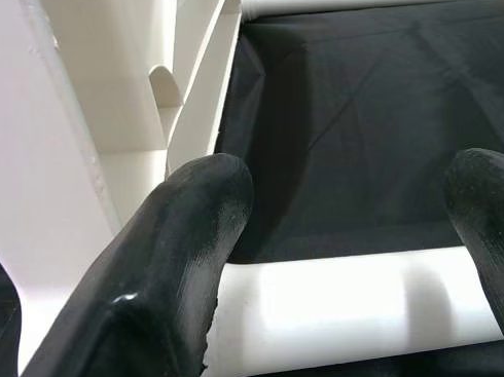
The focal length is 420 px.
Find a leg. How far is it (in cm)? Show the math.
Position in the image: (391, 309)
Edge pixels: (327, 257), (347, 361)
Apparent size = √((347 - 327)² + (361 - 257)²) = 106 px
Real size ≈ 3.5 cm
Distance = focal length · real size / apparent size = 420 · 3.5 / 106 = 13.9 cm
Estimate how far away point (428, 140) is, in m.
0.267
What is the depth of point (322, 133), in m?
0.287
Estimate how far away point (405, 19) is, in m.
0.527
